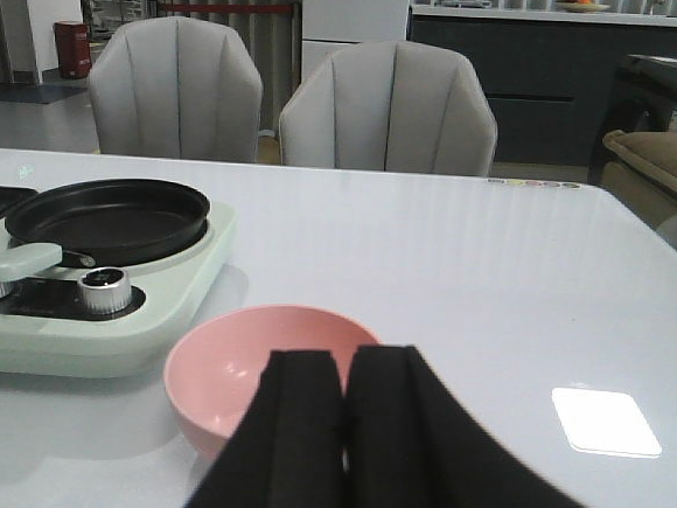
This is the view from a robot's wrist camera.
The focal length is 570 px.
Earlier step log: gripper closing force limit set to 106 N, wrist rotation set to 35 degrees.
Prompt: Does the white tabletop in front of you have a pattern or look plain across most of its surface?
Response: Mostly plain

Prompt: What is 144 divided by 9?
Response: 16

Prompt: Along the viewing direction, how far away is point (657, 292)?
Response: ~58.0 centimeters

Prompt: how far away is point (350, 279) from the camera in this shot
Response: ~57.2 centimeters

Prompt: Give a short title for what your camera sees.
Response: Gripper above a white dining table

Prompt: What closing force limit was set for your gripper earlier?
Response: 106 N

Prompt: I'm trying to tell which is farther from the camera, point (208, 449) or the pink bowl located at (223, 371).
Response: The pink bowl located at (223, 371)

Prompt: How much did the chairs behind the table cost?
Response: I can't tell the chairs' price from a photo.

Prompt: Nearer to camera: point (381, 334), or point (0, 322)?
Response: Point (0, 322)

